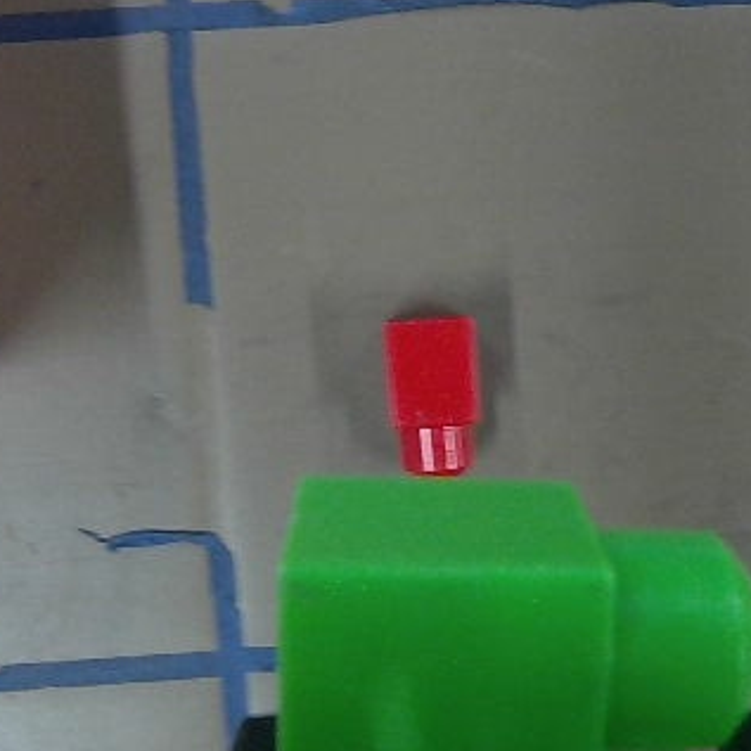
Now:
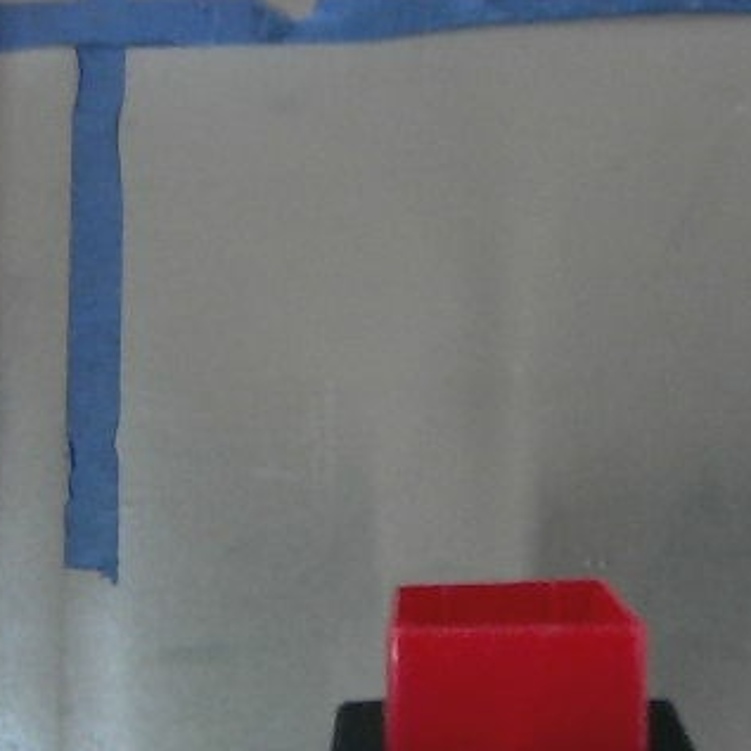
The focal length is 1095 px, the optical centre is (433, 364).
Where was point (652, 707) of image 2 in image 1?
on the gripper
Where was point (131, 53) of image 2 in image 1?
[195, 33]
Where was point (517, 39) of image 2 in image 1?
[398, 19]
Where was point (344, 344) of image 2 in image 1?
[319, 183]
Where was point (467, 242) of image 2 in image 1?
[378, 128]
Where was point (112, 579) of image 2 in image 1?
[210, 307]
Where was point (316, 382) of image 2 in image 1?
[306, 203]
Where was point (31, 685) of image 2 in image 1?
[174, 362]
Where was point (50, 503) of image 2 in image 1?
[175, 271]
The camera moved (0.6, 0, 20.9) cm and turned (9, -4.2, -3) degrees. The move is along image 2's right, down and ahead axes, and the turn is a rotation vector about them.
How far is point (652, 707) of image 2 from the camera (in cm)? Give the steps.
In image 1: it moves with the camera, so can't triangulate
Depth ≈ 15.4 cm
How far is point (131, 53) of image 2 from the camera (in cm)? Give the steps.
In image 1: (195, 33)
Lens distortion: small
Without the rotation = (195, 33) rotated by (-9, 4.2, 3) degrees = (297, 207)
Parallax in x = 297 - 131 = 166 px
Pixels from centre = 297 - 433 = -136 px
Depth = (focal length * move right - pixels from centre * move ahead) / parallax = (1095 * 0.6 - (-136) * 20.9) / 166 = (657 - (-2842.4)) / 166 = 3499.4 / 166 = 21.1 cm
